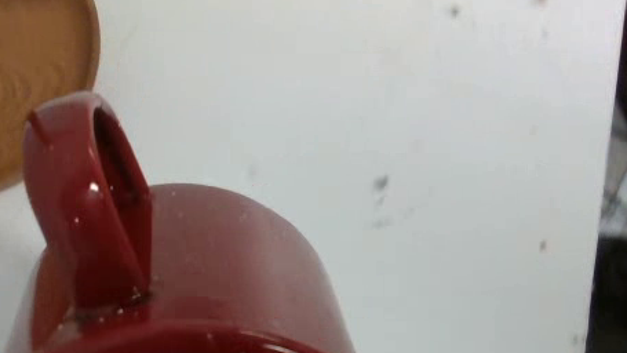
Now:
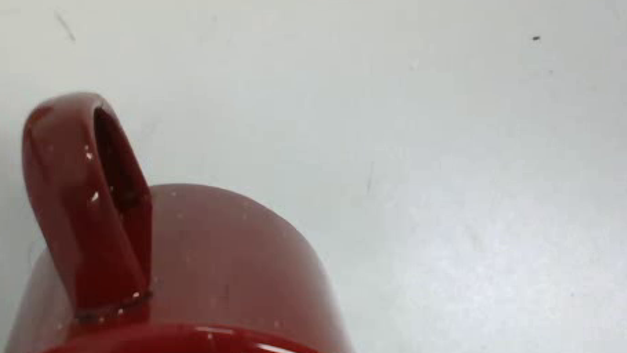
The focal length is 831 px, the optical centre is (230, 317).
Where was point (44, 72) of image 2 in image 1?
hidden
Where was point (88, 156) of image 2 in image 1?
moved
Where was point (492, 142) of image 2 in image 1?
out of view
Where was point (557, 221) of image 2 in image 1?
out of view
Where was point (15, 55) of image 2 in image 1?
hidden
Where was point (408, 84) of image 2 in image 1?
out of view
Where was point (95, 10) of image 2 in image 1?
hidden
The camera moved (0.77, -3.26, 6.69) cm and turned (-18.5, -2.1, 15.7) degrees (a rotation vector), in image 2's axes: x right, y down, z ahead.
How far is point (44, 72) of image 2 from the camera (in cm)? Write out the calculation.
Match in image 1: hidden, so can't triangulate
Estimated depth ≈ 28.5 cm
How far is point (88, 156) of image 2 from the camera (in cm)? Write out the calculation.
Match in image 1: it moved, so can't triangulate
Estimated depth ≈ 13.5 cm
